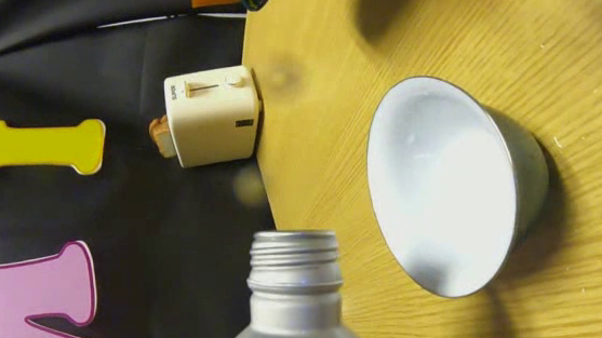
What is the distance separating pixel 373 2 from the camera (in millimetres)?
193

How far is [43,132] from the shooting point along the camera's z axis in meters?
0.524

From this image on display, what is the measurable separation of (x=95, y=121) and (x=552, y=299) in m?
0.666

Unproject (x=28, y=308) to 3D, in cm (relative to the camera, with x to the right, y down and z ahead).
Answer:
(-39.7, 19.3, 34.3)

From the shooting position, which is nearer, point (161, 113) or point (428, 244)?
point (428, 244)

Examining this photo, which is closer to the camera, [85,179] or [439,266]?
[439,266]

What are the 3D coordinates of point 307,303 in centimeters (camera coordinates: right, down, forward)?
(0.2, 3.8, 7.9)

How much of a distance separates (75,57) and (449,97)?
0.721 meters

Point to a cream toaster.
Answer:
(211, 115)

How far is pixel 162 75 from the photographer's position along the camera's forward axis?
58.4 centimetres

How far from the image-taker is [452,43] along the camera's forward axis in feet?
0.456

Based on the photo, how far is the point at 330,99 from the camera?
11.45 inches

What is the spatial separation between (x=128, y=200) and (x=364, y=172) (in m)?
0.426

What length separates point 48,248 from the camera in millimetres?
420

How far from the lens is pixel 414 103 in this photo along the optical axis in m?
0.111

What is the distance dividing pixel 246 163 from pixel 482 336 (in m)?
0.535

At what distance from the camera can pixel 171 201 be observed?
54.4 cm

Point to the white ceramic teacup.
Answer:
(452, 181)

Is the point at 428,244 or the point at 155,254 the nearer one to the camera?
the point at 428,244
